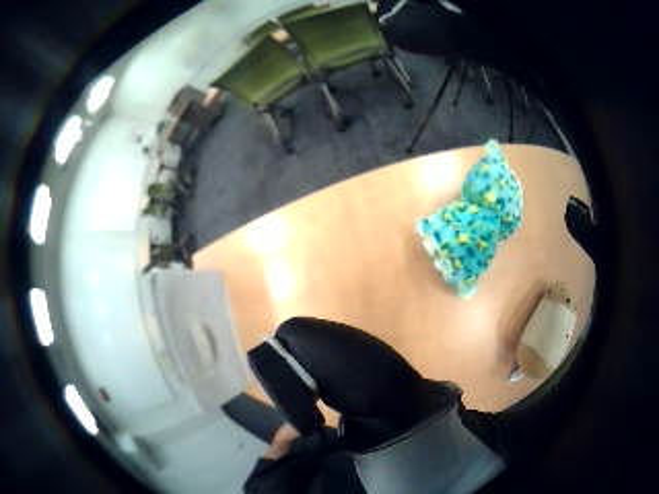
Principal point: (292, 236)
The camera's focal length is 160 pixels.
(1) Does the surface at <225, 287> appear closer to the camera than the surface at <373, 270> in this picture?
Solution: No
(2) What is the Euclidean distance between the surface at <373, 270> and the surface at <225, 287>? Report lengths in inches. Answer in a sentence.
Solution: The straight-line distance between the surface at <373, 270> and the surface at <225, 287> is 12.4 inches.
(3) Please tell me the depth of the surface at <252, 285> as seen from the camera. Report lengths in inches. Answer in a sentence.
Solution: The surface at <252, 285> has a depth from the camera of 12.1 inches.
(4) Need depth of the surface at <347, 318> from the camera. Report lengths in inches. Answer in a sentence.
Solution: The surface at <347, 318> is at a depth of 8.1 inches.
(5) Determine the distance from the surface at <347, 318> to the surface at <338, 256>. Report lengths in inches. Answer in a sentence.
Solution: Going straight from the surface at <347, 318> to the surface at <338, 256> covers 3.6 inches.
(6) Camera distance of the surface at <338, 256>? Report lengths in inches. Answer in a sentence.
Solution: The distance between the lens and the surface at <338, 256> is 8.6 inches.
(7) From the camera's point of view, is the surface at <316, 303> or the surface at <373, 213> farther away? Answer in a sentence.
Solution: Of the surface at <373, 213> and the surface at <316, 303>, the one sitting further away is the surface at <316, 303>.
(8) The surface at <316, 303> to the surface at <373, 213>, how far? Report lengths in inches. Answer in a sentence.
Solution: The surface at <316, 303> and the surface at <373, 213> sit about 6.2 inches from each other.
